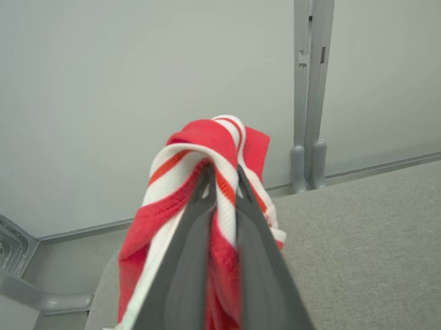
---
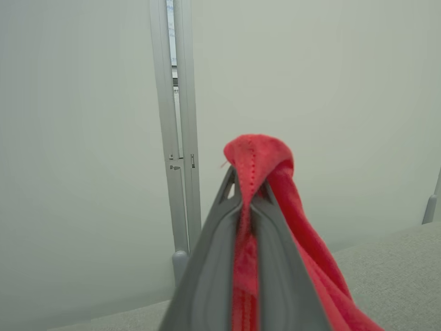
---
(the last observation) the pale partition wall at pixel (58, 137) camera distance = 46.7 cm
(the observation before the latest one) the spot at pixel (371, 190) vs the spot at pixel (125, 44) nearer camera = the spot at pixel (371, 190)
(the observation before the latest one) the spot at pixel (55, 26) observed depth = 39.0 cm
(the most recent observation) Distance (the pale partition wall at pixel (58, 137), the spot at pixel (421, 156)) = 105.3 cm
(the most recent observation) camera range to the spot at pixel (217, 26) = 46.1 cm
